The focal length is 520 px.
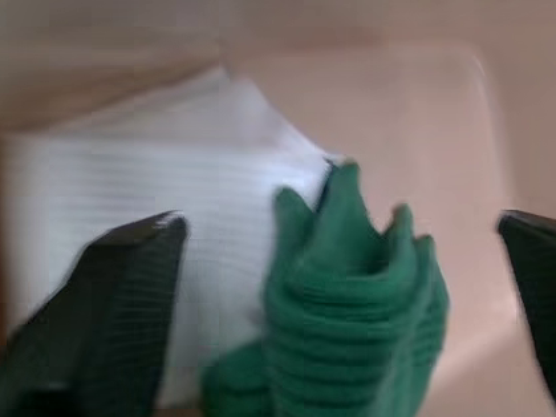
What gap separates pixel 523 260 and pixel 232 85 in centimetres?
9.5

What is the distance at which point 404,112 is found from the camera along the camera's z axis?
206 mm

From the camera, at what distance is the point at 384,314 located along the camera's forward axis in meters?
0.107

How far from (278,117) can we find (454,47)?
104 mm

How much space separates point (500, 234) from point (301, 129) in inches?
3.38

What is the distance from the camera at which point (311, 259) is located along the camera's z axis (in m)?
0.113

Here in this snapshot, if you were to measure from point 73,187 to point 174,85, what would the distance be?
0.132ft

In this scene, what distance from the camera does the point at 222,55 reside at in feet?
0.519

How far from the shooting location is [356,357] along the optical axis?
10.5 cm

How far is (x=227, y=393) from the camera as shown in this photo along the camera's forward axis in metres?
0.126

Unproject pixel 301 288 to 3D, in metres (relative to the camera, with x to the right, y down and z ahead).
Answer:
(0.005, 0.016, 0.109)

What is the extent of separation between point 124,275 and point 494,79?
0.671 ft

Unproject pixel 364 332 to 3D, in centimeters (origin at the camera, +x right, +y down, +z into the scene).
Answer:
(1.7, 2.5, 10.5)

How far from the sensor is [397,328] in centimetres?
10.7

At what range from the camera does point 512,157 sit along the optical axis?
0.230 m

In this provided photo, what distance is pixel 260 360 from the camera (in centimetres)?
12.5

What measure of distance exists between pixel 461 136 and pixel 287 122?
0.318 feet

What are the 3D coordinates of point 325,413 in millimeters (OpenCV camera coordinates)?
(10, 41, 107)
